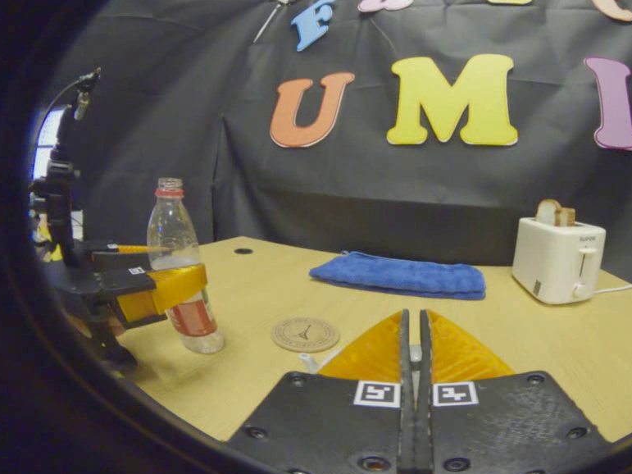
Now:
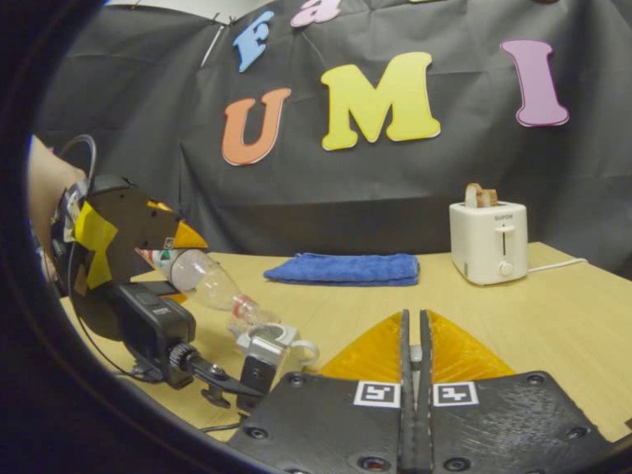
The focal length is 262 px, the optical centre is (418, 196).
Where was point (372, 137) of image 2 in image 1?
[444, 136]
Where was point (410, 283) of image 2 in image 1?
[477, 297]
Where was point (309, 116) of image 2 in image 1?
[374, 106]
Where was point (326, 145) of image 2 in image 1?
[391, 138]
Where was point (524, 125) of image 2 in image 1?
[600, 146]
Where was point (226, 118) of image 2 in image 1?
[278, 96]
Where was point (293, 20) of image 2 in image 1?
[361, 5]
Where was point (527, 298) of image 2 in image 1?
[595, 321]
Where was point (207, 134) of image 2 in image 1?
[255, 111]
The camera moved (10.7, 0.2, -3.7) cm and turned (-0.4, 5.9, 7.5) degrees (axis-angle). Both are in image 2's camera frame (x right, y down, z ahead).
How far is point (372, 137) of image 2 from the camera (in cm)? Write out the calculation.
Same point in image 1: (444, 136)
Lens distortion: too large to triangulate
Depth by eye ≈ 73.2 cm
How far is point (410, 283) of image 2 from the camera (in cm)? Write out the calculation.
Same point in image 1: (477, 297)
Lens distortion: too large to triangulate
Depth by eye ≈ 50.8 cm
